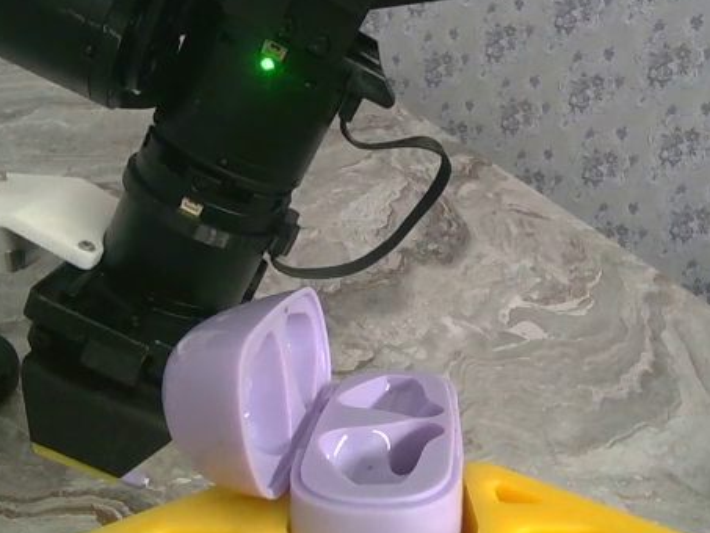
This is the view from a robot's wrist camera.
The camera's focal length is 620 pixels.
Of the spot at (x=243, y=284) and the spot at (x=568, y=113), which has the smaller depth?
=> The spot at (x=243, y=284)
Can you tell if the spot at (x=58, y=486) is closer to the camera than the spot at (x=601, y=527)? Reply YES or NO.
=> NO
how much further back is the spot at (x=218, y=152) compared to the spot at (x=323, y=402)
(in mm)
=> 105 millimetres
